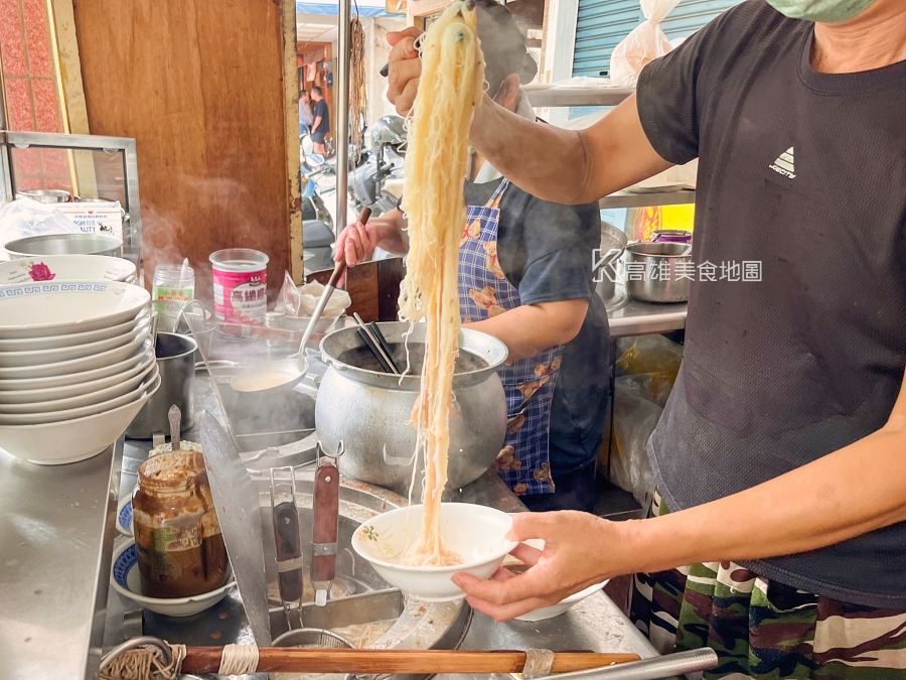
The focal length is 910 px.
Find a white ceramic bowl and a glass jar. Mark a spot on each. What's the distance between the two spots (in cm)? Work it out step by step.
White ceramic bowl: pixel (457, 537), depth: about 92.8 cm
Glass jar: pixel (177, 528), depth: about 87.0 cm
Difference in the image plane: about 26.9 cm
Depth difference = 92.8 - 87.0 = 5.8 cm
Total distance = sqrt(difference in the image plane^2 + depth difference^2) = sqrt(26.9^2 + 5.8^2) = 27.5 cm
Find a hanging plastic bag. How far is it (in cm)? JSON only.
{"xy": [632, 439], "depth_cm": 211.6}
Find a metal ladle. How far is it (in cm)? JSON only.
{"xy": [298, 361], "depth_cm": 138.4}
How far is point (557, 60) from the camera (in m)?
2.91
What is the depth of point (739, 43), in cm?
102.9
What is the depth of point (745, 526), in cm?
85.2
